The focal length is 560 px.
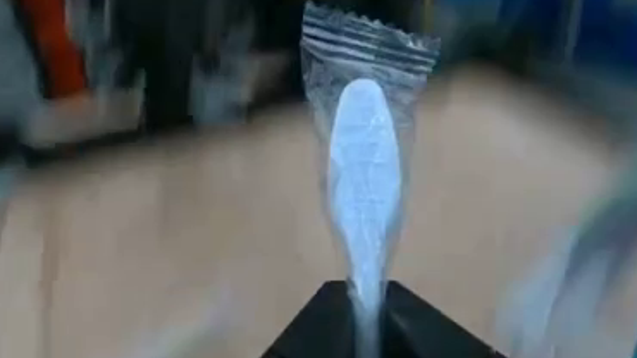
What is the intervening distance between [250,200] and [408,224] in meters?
0.14

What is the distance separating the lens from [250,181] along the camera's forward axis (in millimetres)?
524

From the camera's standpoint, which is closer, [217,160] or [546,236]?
[546,236]

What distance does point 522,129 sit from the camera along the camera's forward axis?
1.894 feet

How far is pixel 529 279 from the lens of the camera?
0.37 metres

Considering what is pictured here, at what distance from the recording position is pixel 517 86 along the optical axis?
672 millimetres

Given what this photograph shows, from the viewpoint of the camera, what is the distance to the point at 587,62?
9.560ft

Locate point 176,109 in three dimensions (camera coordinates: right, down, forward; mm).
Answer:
(-155, -75, 605)

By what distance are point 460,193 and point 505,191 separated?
37 millimetres

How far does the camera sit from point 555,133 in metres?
0.56

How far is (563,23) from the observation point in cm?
289.8

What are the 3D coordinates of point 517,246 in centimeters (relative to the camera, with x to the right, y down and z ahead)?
(14.5, 5.0, 40.4)

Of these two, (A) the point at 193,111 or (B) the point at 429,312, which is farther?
(A) the point at 193,111

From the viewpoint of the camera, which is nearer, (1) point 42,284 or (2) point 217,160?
(1) point 42,284

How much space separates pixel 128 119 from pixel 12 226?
19.1 centimetres

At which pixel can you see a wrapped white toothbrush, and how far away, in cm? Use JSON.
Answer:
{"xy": [364, 154], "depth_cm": 12.5}

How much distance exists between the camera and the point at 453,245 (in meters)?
0.41

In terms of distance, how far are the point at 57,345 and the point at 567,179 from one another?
1.375ft
